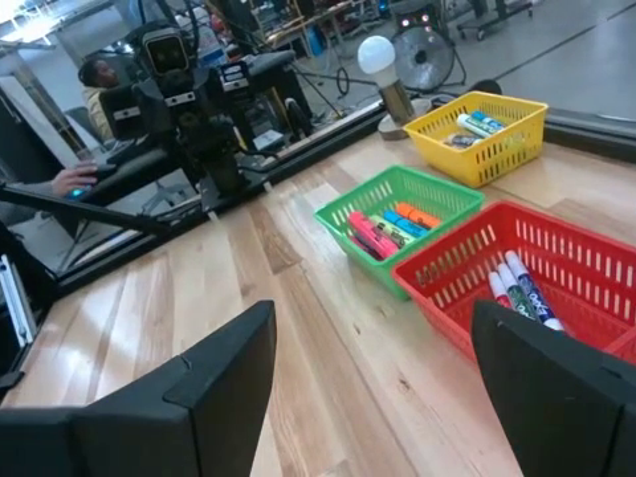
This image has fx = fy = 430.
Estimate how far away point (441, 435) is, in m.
0.263
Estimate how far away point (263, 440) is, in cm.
31.5
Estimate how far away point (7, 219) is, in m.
0.670
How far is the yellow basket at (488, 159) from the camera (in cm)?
47.9
